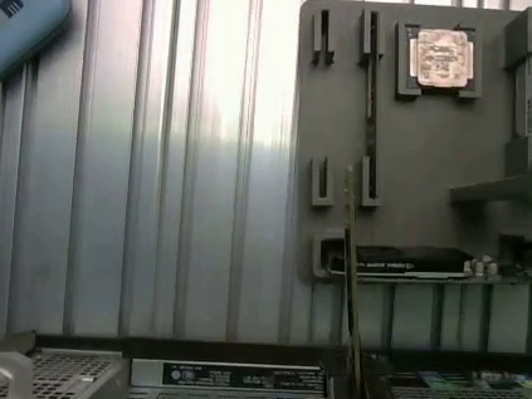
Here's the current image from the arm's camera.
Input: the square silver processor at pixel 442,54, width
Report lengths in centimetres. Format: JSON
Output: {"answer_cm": 4.6}
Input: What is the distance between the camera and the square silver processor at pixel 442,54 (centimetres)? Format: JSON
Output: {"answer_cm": 36.7}
